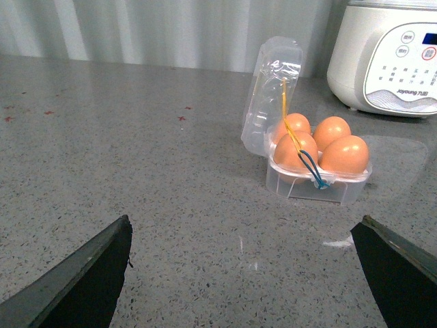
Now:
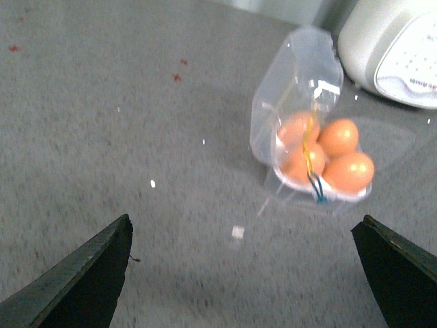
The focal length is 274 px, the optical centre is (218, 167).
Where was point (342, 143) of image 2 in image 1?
[334, 135]
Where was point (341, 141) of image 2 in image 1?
[332, 133]
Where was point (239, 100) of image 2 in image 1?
[238, 128]
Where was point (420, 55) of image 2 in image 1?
[400, 66]
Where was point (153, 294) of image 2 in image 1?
[154, 277]
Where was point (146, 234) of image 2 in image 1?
[149, 229]
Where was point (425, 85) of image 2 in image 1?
[414, 93]
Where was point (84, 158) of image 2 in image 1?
[96, 176]
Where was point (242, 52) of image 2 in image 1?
[240, 97]
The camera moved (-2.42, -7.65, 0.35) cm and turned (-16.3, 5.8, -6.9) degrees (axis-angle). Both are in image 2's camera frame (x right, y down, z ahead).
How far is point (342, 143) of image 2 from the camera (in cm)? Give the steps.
Match in image 1: (334, 135)
Lens distortion: small
Without the rotation = (334, 135) rotated by (16.3, -5.8, 6.9) degrees = (317, 68)
Parallax in y = 68 - 143 = -75 px
Pixels from centre = 68 - 167 = -99 px
Depth = (focal length * move down - pixels from centre * move ahead) / parallax = (274 * (-7.65) - (-99) * 0.35) / (-75) = (-2096.1 - (-34.65)) / (-75) = -2061.45 / (-75) = 27.5 cm
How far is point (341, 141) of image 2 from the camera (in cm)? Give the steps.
Match in image 1: (332, 133)
Lens distortion: small
Without the rotation = (332, 133) rotated by (16.3, -5.8, 6.9) degrees = (316, 65)
Parallax in y = 65 - 141 = -76 px
Pixels from centre = 65 - 167 = -102 px
Depth = (focal length * move down - pixels from centre * move ahead) / parallax = (274 * (-7.65) - (-102) * 0.35) / (-76) = (-2096.1 - (-35.7)) / (-76) = -2060.4 / (-76) = 27.1 cm
